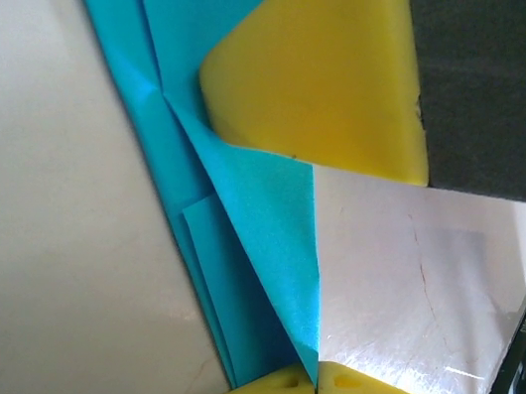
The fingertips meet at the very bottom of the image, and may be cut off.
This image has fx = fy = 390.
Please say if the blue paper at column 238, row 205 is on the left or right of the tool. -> left
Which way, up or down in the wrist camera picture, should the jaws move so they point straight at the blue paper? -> up
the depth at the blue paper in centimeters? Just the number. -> 7.2
